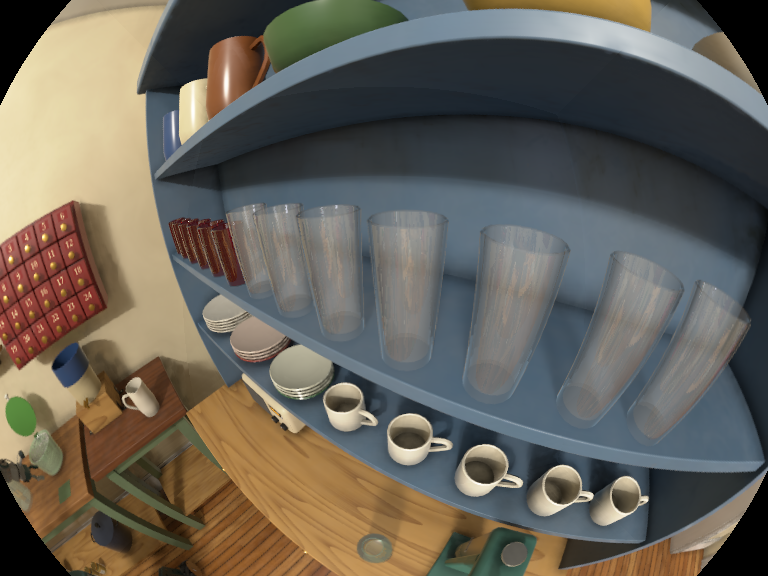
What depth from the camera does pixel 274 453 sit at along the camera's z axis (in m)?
0.654

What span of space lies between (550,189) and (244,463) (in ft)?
3.322

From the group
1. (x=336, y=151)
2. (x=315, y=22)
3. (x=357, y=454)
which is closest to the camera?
(x=315, y=22)

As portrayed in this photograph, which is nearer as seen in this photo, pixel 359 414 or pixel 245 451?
pixel 359 414

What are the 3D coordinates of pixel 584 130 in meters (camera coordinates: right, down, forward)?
(0.240, -0.189, 0.198)

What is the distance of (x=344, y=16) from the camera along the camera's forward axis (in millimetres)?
123

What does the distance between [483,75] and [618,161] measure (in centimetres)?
22.3

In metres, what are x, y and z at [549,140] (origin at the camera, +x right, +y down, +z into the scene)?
(0.202, -0.180, 0.231)

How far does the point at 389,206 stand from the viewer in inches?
15.81

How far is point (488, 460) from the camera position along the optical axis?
1.085 feet

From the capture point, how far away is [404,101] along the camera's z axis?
221mm

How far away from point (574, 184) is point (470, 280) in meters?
0.208

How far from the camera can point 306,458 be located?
650 mm

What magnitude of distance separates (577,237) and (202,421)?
1.199 meters

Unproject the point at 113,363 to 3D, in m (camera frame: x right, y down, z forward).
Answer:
(-1.402, 0.391, 0.749)

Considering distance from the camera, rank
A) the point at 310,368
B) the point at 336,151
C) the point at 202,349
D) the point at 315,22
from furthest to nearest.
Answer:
the point at 202,349 → the point at 310,368 → the point at 336,151 → the point at 315,22

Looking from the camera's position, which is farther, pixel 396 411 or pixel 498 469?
pixel 396 411

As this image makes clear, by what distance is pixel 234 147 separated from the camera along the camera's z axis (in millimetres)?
398

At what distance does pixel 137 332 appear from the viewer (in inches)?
34.62

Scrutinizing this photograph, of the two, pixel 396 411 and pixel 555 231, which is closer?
pixel 555 231

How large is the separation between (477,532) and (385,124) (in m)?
0.924

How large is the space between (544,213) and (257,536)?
1878mm

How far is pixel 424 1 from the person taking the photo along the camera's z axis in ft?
0.657
